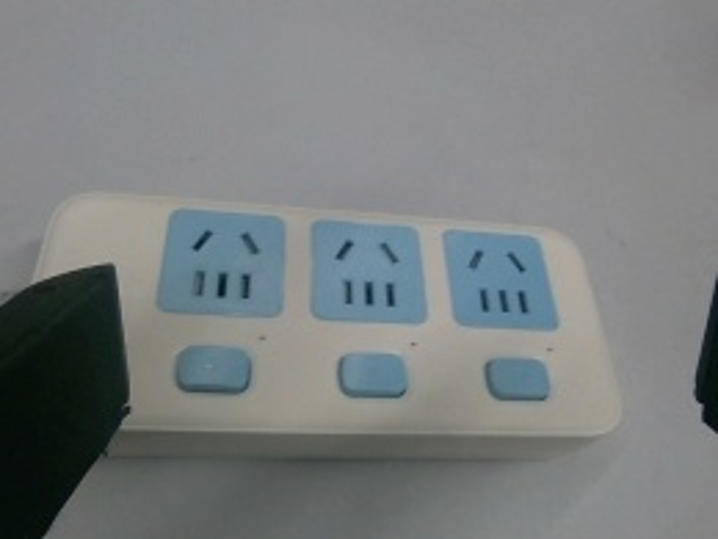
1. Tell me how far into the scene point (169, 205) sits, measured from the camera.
18.0 centimetres
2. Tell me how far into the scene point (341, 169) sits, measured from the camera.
23.7 centimetres
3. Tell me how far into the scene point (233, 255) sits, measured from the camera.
17.5 centimetres
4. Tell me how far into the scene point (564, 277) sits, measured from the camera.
19.4 centimetres
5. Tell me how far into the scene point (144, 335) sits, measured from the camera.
15.9 centimetres
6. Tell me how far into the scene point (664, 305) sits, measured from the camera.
23.3 centimetres
